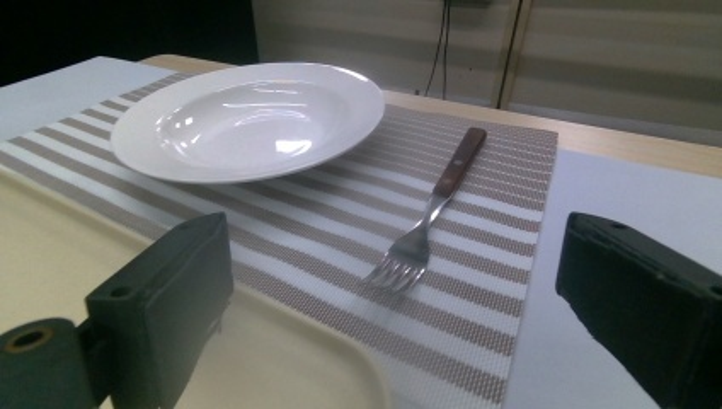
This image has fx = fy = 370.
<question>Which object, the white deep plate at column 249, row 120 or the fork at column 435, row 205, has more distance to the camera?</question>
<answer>white deep plate</answer>
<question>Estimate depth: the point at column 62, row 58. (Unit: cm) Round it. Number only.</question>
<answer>75</answer>
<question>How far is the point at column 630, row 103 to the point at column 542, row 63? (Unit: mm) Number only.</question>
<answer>312</answer>
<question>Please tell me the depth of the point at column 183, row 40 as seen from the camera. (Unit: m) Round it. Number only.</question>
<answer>1.03</answer>
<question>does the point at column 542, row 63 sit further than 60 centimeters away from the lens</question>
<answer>Yes</answer>
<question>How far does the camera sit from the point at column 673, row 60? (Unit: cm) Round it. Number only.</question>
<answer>111</answer>
